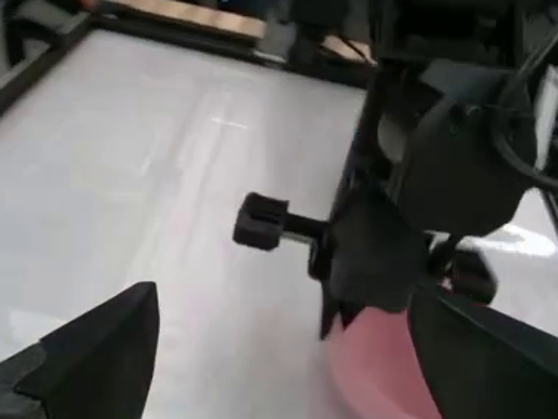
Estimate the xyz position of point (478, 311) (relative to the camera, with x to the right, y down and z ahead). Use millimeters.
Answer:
(36, 19, 90)

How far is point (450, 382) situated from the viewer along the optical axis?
9.1cm

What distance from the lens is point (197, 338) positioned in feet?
1.382

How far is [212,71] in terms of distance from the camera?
76.6cm

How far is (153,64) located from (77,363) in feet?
2.440

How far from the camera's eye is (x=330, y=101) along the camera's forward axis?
0.773m

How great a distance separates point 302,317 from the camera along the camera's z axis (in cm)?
46.3

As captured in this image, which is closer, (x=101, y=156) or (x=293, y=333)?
(x=293, y=333)

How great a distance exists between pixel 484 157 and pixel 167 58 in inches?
25.43

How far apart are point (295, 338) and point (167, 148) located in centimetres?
29.7

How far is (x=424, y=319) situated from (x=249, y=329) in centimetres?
35.4

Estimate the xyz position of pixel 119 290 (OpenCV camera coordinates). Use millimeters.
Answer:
(-151, 77, 439)

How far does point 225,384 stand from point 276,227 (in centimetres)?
15.6

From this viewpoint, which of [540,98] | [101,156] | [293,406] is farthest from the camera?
[540,98]

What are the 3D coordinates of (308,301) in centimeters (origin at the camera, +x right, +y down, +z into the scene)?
(2.8, 9.1, 47.9)

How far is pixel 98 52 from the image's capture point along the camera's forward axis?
0.738 m

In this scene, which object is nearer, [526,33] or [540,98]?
[526,33]

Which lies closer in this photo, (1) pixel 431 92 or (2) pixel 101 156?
(1) pixel 431 92

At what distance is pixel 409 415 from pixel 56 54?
66.3cm

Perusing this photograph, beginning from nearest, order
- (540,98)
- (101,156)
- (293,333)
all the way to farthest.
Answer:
(293,333) < (101,156) < (540,98)

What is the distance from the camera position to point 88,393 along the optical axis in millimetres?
67

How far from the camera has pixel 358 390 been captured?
37.2cm

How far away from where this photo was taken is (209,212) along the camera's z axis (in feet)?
1.765
